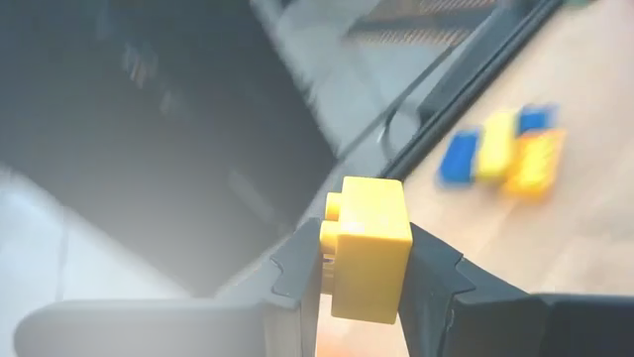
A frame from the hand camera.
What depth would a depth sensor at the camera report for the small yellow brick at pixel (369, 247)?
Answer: Close to 82 mm.
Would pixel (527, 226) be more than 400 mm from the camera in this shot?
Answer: no
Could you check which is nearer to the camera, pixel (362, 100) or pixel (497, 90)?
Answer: Pretty sure it's pixel (497, 90).
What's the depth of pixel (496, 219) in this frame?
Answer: Maybe 283 mm.
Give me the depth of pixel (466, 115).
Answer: Roughly 391 mm from the viewpoint.
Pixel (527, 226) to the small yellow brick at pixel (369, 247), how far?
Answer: Best guess: 246 mm.
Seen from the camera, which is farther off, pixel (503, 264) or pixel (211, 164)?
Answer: Pixel (211, 164) is further.
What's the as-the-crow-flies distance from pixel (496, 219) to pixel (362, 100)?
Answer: They're about 2037 mm apart.
